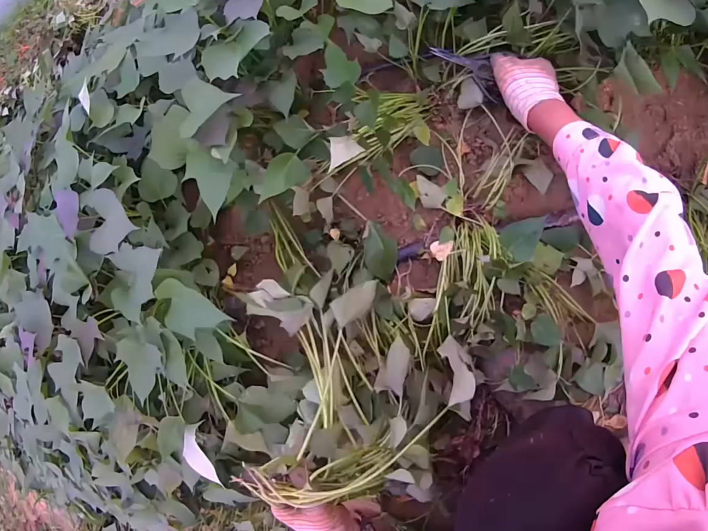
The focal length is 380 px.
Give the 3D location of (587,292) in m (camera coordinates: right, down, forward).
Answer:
(0.355, 0.034, 0.489)

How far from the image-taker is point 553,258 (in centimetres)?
48.0

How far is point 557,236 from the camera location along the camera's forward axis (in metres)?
0.52

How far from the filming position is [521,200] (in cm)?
55.2

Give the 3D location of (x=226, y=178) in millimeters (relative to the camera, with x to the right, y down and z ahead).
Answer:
(-142, -99, 393)

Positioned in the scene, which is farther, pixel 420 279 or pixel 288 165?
pixel 420 279

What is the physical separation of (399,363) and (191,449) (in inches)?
13.30

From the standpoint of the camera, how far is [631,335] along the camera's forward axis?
0.22 m

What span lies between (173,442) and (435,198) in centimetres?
56.9

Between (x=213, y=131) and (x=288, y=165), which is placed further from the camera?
(x=288, y=165)

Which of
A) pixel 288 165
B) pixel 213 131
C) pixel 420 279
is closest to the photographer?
pixel 213 131

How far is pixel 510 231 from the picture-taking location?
394 millimetres

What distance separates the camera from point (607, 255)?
1.065 ft

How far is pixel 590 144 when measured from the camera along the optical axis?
1.074 feet

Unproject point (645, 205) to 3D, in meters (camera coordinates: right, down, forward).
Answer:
(0.257, -0.061, 0.255)

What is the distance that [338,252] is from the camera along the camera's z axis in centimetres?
56.2

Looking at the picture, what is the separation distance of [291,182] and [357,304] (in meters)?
0.19

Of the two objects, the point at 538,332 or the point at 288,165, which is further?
the point at 288,165

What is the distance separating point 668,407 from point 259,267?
721mm

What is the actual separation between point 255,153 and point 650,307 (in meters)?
0.70

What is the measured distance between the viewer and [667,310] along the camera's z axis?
0.20m

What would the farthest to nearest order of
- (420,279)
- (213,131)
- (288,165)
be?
1. (420,279)
2. (288,165)
3. (213,131)

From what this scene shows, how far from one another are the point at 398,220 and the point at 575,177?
31.2 centimetres
